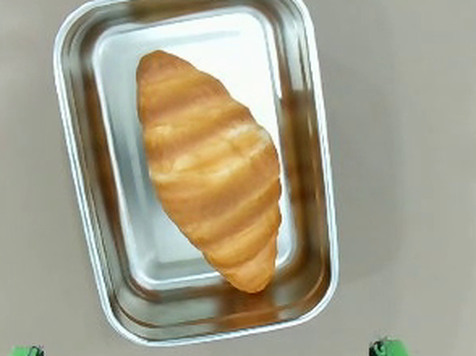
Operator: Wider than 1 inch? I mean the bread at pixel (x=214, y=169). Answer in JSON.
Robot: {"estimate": true}
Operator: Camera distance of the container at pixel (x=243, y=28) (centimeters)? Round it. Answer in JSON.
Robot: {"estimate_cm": 32}
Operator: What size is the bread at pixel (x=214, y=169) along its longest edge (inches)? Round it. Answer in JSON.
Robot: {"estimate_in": 5}
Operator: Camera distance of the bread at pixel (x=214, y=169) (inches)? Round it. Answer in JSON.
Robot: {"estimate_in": 12}
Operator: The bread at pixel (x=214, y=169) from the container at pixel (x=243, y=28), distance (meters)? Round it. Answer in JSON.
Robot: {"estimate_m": 0.09}
